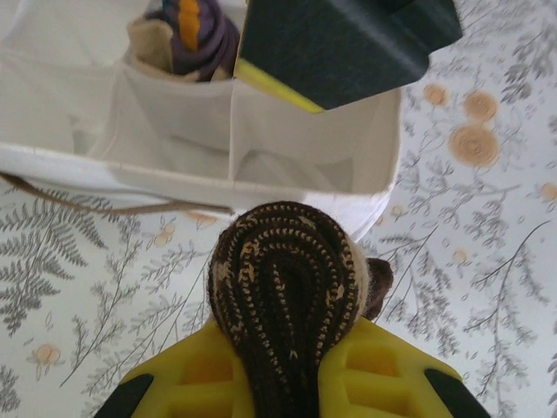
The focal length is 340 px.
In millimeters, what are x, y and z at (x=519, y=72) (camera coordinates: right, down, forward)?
(213, -122, 300)

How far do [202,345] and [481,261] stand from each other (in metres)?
0.236

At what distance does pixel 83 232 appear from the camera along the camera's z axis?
256 millimetres

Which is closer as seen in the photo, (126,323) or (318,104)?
(318,104)

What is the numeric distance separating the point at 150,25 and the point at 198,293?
0.559ft

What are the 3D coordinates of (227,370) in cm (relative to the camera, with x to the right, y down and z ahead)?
(-1.1, 3.2, 6.8)

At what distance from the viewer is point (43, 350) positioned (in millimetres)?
227

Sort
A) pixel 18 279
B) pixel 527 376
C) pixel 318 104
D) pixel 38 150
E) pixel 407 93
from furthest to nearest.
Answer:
pixel 407 93 → pixel 18 279 → pixel 527 376 → pixel 38 150 → pixel 318 104

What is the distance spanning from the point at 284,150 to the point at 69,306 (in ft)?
0.636

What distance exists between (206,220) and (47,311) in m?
0.127

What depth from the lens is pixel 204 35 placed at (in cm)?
19.8

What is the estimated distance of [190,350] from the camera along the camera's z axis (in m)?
0.069

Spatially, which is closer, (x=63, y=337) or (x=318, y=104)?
(x=318, y=104)

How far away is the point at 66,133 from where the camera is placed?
0.280 m

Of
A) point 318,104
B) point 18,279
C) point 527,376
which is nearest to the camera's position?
point 318,104

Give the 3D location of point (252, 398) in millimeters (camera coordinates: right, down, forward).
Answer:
(-5, 35, 62)

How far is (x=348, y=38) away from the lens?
0.090 metres

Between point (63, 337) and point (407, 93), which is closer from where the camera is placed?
point (63, 337)

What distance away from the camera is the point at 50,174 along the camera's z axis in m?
0.183

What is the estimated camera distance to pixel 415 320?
0.230m

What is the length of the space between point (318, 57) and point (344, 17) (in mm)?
14

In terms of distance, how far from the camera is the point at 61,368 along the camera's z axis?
0.733 ft

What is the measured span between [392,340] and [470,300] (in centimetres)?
19.8
